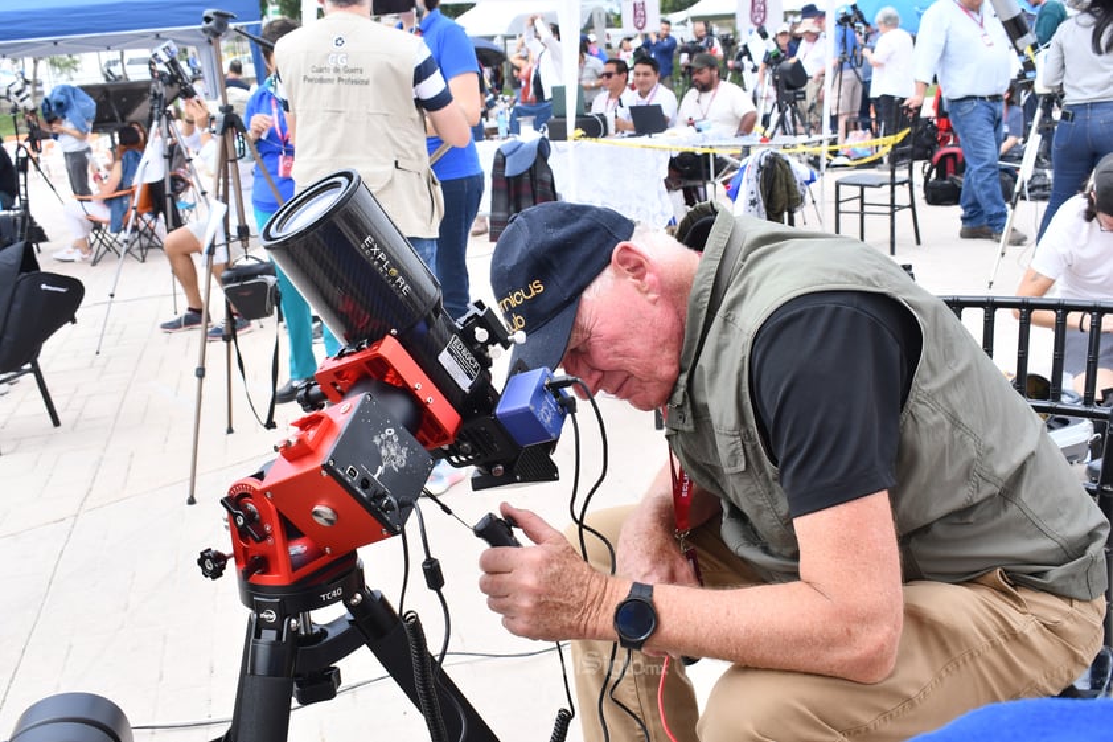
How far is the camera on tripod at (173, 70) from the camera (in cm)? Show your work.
Edge pixels: (159, 45), (186, 99)
Physical span ≈ 29.0 cm
Span in pixels = √((186 − 159)² + (99 − 45)²) = 60 px
Focal length ≈ 980 px
Depth = focal length × physical span / span in pixels = 980 × 29.0 / 60 = 473.7 cm
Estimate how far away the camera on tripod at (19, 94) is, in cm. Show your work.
Edge pixels: (17, 73), (17, 109)
Physical span ≈ 33.0 cm
Span in pixels = 109 − 73 = 36 px
Depth = focal length × physical span / span in pixels = 980 × 33.0 / 36 = 898.3 cm
